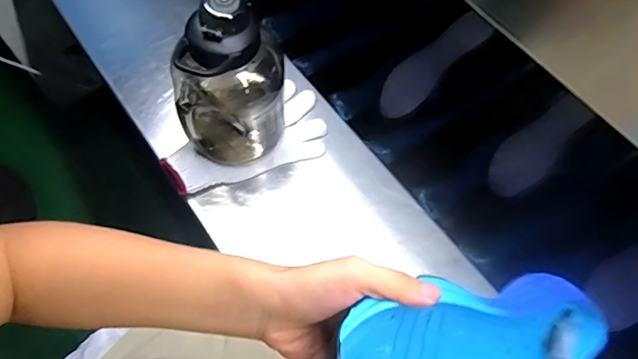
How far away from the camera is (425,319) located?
323mm

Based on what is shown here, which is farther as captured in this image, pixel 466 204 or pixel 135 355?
pixel 466 204

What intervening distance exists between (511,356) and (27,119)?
1.474 m

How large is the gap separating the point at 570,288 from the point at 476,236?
11.52 inches

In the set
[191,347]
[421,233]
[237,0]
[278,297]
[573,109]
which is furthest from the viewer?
[573,109]

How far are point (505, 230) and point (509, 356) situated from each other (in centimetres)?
32.4

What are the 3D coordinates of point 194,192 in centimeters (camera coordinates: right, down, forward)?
(-15.4, 1.5, 61.6)

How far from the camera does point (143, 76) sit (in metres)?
0.696

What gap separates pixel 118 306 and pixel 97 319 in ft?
0.071

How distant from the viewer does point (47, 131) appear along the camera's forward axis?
57.33 inches

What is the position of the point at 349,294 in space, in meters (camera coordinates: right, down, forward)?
(0.017, 0.066, 0.293)

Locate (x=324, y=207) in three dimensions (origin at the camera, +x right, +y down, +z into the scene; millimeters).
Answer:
(7, 36, 650)

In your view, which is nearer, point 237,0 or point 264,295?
point 264,295

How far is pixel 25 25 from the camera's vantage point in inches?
40.58

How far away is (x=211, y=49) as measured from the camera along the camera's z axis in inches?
19.22

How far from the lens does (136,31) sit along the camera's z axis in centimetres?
73.1

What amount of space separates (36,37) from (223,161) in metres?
0.717

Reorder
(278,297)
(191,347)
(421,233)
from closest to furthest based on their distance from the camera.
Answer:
(278,297) → (191,347) → (421,233)

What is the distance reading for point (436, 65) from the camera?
732 millimetres

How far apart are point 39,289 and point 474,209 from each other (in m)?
0.542

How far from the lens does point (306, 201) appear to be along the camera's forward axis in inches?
25.88

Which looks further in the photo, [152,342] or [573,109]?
[573,109]

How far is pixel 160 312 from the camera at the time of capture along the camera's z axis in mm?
317
